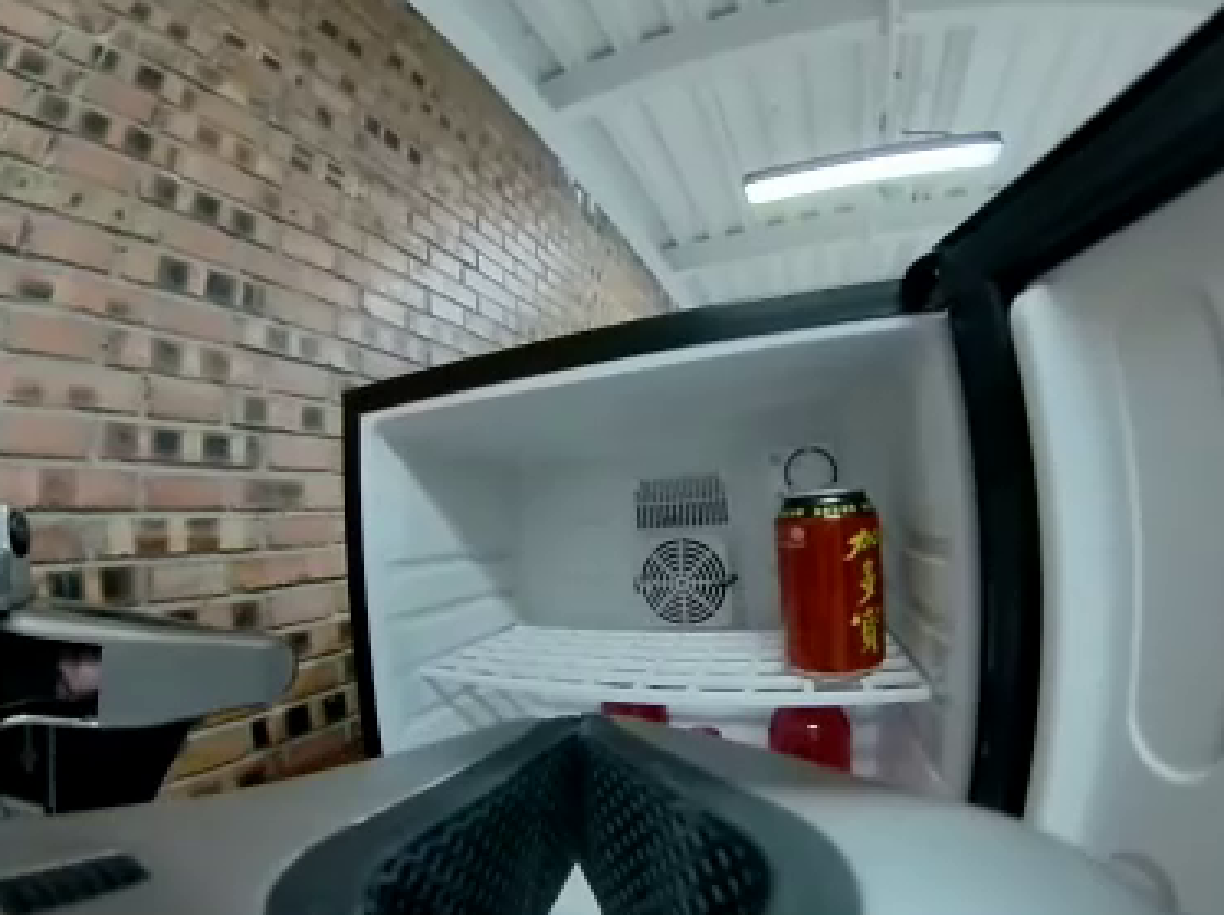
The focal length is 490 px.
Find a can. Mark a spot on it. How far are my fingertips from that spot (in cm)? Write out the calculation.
Where the fingertips would meet: at (564, 716), depth ≈ 10.7 cm
Can: at (825, 582), depth ≈ 27.4 cm
Forward = object depth − fingertip depth = 27.4 − 10.7 = 16.7 cm
Right of the fingertips ≈ 14.2 cm
Down from the fingertips ≈ 0.5 cm
Total distance = √(forward² + right² + down²) = √(16.7² + 14.2² + 0.5²) = 21.9 cm
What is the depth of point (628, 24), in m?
1.354
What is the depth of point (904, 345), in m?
0.232
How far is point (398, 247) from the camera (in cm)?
91.1
